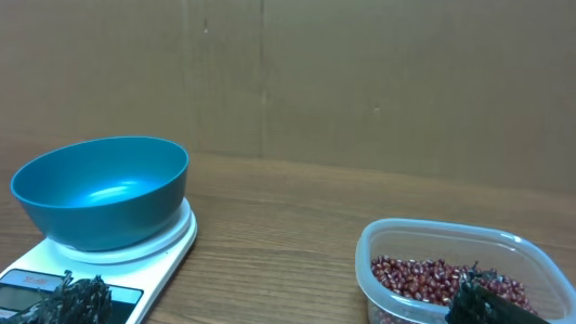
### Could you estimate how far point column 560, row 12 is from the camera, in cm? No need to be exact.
47 centimetres or so.

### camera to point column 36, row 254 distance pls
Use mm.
Approximately 348 millimetres.

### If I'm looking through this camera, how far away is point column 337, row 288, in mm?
353 millimetres, roughly.

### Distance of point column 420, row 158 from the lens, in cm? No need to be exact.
It's 59 centimetres away.

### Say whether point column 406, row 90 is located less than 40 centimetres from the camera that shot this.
no

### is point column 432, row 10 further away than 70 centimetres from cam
no

